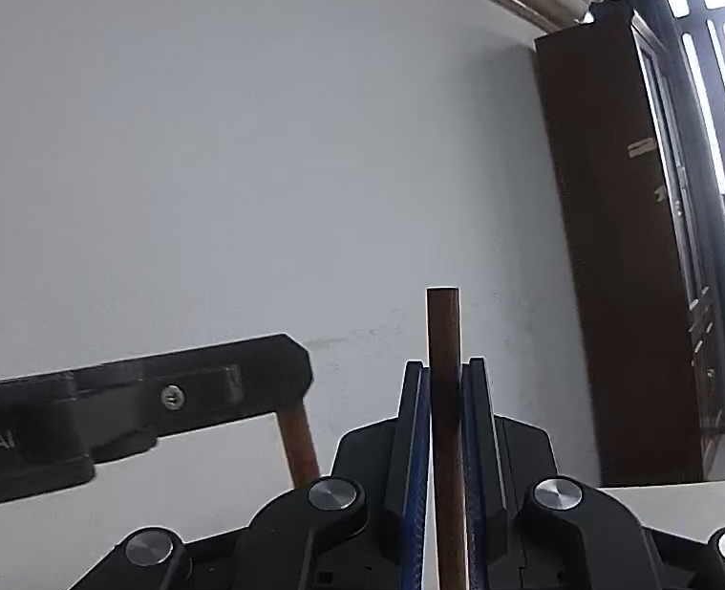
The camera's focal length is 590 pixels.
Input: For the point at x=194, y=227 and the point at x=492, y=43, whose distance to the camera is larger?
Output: Given the point at x=194, y=227 and the point at x=492, y=43, the farther one from the lens is the point at x=492, y=43.
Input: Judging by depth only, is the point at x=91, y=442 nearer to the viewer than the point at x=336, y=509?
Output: Nope.
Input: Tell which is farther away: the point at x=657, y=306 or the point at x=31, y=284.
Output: Between the point at x=657, y=306 and the point at x=31, y=284, the one lying at greater depth is the point at x=657, y=306.
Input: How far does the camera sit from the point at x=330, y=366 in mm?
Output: The range from the camera to the point at x=330, y=366 is 1046 millimeters.
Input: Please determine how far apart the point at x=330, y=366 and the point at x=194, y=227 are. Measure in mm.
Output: Going straight from the point at x=330, y=366 to the point at x=194, y=227 covers 350 millimeters.
